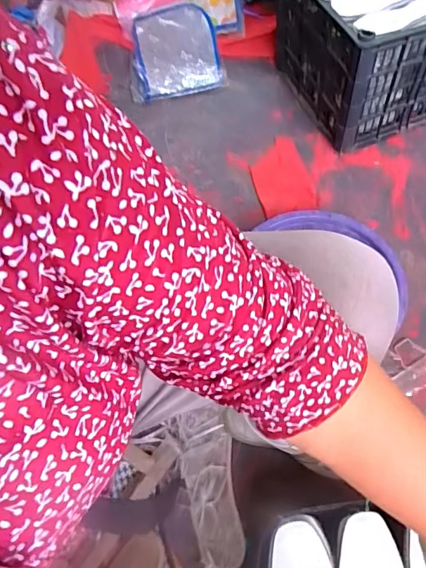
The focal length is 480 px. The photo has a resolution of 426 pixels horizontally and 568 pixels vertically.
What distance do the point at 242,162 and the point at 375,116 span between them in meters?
0.307

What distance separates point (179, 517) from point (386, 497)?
18.25 inches

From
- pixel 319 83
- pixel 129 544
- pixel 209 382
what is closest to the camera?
pixel 209 382

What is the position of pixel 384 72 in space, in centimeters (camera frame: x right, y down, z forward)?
(33.4, -41.2, 90.2)

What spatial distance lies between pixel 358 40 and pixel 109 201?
0.800 m

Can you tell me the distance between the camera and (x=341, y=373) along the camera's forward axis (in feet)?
0.996

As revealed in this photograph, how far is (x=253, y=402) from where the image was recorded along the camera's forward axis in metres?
0.316

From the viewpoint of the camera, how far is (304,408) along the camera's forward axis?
30.7cm

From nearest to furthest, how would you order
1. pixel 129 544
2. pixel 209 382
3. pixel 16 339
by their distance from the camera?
1. pixel 16 339
2. pixel 209 382
3. pixel 129 544

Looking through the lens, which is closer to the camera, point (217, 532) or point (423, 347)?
point (217, 532)

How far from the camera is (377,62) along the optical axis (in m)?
0.864

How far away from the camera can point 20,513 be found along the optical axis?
247 mm

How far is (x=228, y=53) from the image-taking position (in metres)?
1.329

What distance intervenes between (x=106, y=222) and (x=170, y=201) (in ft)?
0.124

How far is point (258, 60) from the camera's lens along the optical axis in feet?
4.165

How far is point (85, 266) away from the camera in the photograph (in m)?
0.196

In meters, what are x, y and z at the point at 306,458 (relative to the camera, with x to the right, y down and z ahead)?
(0.145, 0.267, 0.732)

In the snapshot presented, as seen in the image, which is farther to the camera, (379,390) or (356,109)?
(356,109)

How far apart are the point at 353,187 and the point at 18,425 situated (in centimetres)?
90.7

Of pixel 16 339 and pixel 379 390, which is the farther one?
pixel 379 390

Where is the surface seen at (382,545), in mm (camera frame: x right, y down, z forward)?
(189, 291, 525)

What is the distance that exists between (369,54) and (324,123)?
10.19 inches

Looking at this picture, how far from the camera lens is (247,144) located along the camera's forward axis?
3.706ft
